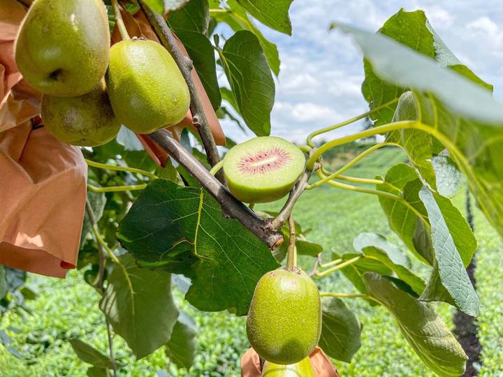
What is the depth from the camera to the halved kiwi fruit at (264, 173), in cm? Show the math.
Opposite edges: (221, 164), (305, 164)
Actual span parallel to the image plane ≈ 6.9 cm
Span in the image = 305 - 221 = 84 px
Focal length ≈ 520 px
Depth = focal length * actual span / span in the image = 520 * 6.9 / 84 = 42.7 cm
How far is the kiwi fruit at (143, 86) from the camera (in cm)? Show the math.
Opposite edges: (147, 39), (147, 134)
Actual span parallel to the image plane ≈ 7.4 cm
Span in the image = 134 - 39 = 95 px
Depth = focal length * actual span / span in the image = 520 * 7.4 / 95 = 40.5 cm
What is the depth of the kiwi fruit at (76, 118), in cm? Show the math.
Opposite edges: (42, 121), (119, 122)
Actual span parallel to the image plane ≈ 6.1 cm
Span in the image = sqrt((119 - 42)^2 + (122 - 121)^2) = 77 px
Depth = focal length * actual span / span in the image = 520 * 6.1 / 77 = 41.2 cm
